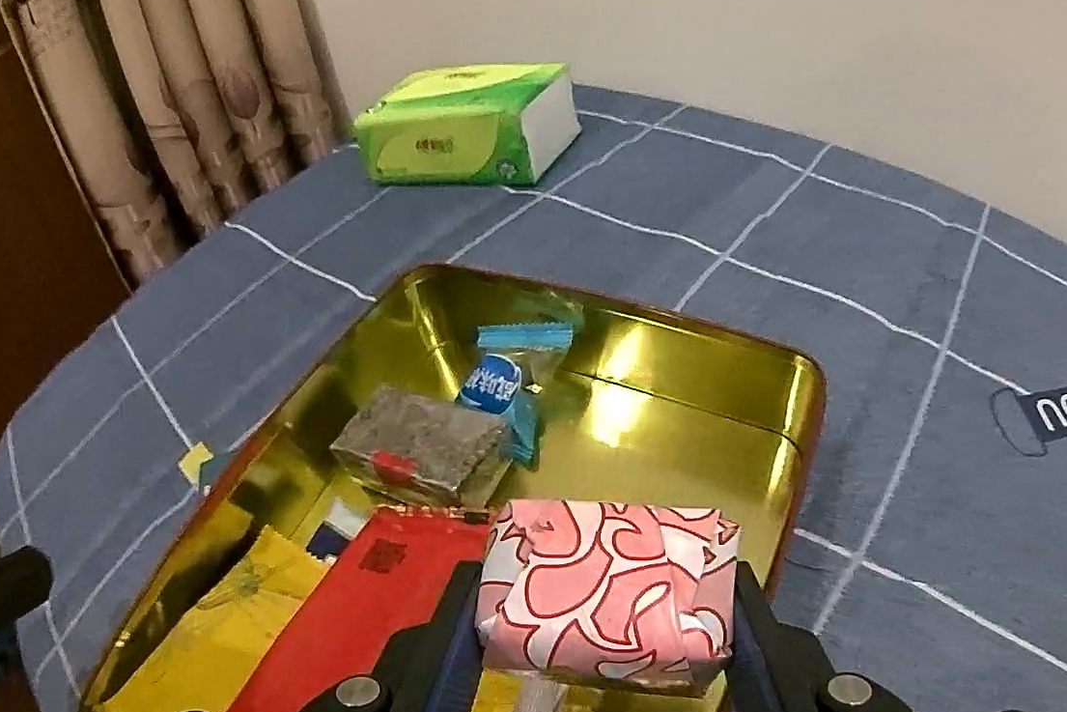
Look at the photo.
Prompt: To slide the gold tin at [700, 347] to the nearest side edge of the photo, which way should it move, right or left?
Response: Right.

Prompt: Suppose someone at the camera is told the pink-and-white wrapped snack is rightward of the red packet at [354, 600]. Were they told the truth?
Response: Yes.

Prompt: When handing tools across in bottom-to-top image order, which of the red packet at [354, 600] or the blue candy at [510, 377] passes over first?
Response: The red packet.

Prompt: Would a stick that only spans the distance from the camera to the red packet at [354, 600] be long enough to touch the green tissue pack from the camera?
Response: No.

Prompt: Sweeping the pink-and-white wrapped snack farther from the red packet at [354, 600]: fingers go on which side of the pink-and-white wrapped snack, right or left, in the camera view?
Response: Left.

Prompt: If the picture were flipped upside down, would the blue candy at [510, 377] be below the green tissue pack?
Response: No.

